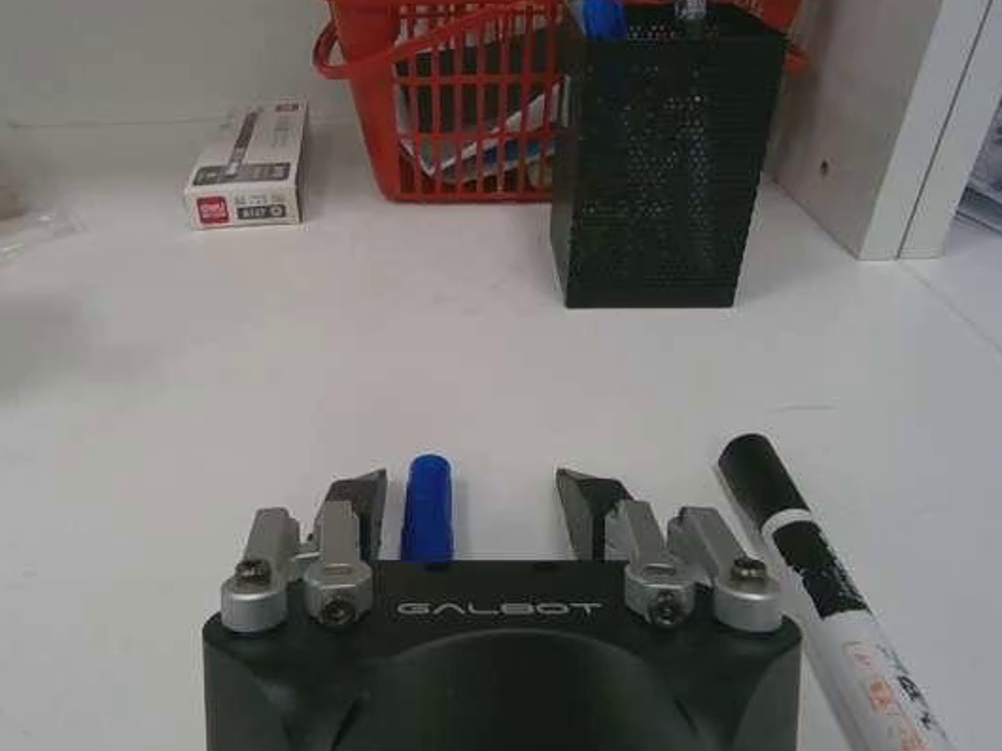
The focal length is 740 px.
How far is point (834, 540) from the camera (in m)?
0.210
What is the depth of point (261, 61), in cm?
51.5
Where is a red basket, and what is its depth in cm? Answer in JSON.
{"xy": [466, 50], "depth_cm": 34.8}
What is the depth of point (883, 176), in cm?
32.1
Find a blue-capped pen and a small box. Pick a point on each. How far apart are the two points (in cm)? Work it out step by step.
Blue-capped pen: at (430, 509), depth ≈ 20.4 cm
Small box: at (250, 165), depth ≈ 40.0 cm
Gap across the image ≈ 16.9 cm
Depth gap = 40.0 - 20.4 = 19.6 cm
Straight-line distance = √(gap across the image² + depth gap²) = √(16.9² + 19.6²) = 25.9 cm
